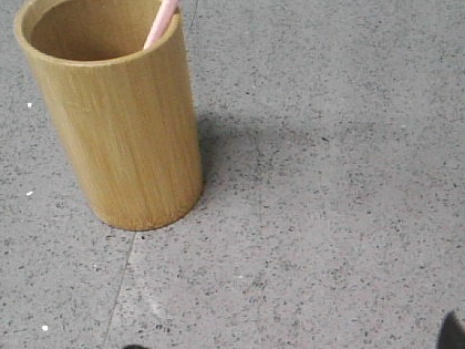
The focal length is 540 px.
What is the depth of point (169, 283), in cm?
33.7
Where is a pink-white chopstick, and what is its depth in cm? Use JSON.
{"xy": [173, 0], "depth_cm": 27.4}
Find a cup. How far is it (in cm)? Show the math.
Location: (116, 96)
Edge pixels: (56, 128), (188, 71)
Apparent span = sqrt((188 - 56)**2 + (128 - 71)**2) = 144 px
Physical span ~ 7.7 cm
Depth = focal length * physical span / apparent span = 540 * 7.7 / 144 = 28.9 cm
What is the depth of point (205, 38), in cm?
48.4
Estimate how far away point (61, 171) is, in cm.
39.1
